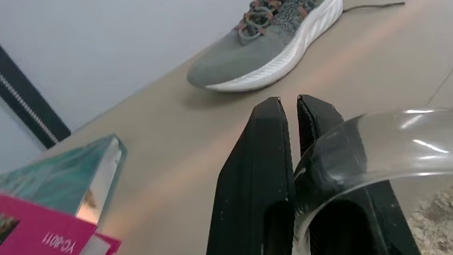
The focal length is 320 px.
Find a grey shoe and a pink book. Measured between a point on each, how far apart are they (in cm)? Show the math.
Grey shoe: pixel (300, 5), depth: about 40.6 cm
Pink book: pixel (43, 240), depth: about 19.4 cm
Offset in the image plane: about 27.5 cm
Depth offset = 40.6 - 19.4 = 21.2 cm
Straight-line distance = sqrt(offset in the image plane^2 + depth offset^2) = sqrt(27.5^2 + 21.2^2) = 34.7 cm
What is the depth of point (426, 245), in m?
0.158
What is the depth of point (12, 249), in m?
0.196
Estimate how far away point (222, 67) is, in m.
0.362
